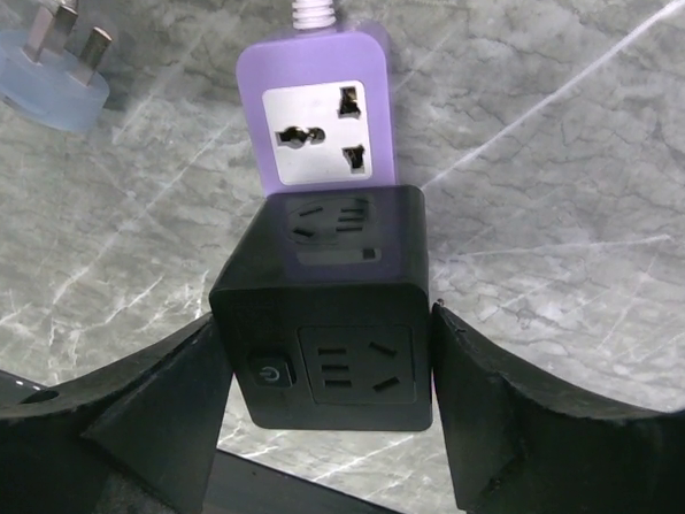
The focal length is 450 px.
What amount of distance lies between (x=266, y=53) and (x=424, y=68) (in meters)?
0.060

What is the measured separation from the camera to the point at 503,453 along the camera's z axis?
0.246ft

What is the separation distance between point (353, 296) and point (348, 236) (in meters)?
0.024

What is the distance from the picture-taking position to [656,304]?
0.690 ft

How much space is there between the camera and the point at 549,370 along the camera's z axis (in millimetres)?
241

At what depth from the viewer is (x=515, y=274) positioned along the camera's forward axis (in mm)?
210

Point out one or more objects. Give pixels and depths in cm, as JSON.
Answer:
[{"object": "purple power strip", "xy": [316, 89], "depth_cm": 14.5}, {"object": "black cube plug", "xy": [339, 370], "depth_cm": 12.9}]

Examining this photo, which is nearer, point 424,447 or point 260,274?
point 260,274

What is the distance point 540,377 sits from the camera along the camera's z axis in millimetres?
86

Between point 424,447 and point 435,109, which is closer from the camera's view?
point 435,109

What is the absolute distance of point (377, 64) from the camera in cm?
13.9

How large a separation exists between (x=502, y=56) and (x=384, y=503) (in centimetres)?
30.6

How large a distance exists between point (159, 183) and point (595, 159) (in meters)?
0.187

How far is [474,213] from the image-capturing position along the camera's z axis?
196 mm

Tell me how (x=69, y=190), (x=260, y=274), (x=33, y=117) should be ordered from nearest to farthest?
(x=260, y=274)
(x=33, y=117)
(x=69, y=190)

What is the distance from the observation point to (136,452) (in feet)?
0.266

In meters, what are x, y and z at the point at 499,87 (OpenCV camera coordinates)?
(0.058, -0.063, 0.167)

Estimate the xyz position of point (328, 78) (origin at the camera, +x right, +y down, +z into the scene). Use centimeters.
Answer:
(-0.5, -5.7, 14.3)
